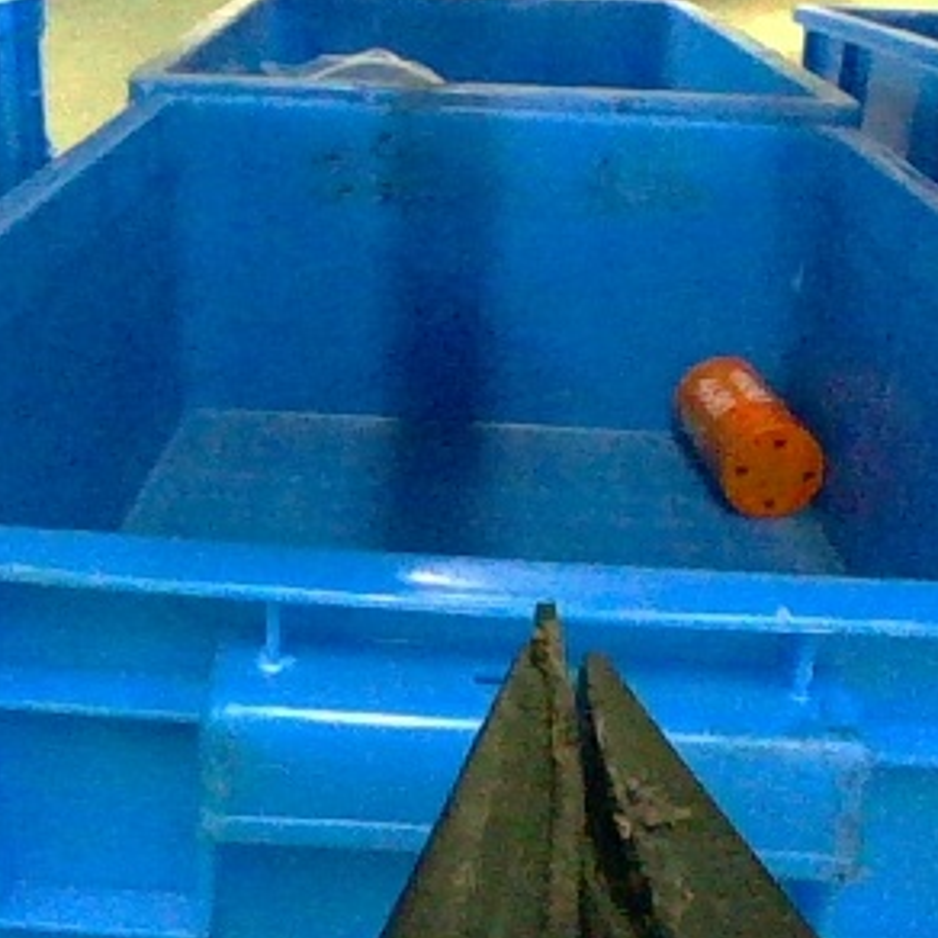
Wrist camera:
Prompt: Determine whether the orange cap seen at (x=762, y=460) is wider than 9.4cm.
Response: no

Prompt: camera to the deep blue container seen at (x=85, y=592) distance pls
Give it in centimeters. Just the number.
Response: 20.4

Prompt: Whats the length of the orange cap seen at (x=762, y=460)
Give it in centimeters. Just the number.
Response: 8.4

